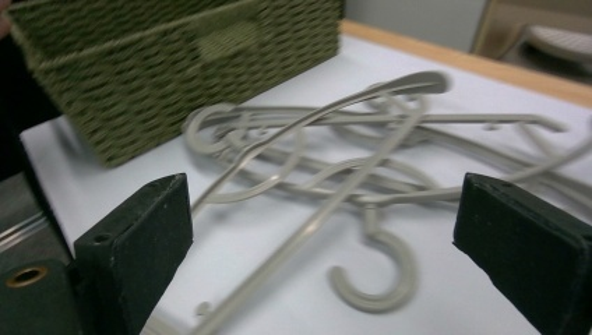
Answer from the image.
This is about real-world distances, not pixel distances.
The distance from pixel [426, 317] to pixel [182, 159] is 27.7 cm.
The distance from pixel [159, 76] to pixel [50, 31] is 26.1 cm.
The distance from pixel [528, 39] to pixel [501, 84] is 159.5 cm.
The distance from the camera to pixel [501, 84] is 39.3 cm.
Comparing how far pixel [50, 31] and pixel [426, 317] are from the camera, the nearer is pixel [426, 317].
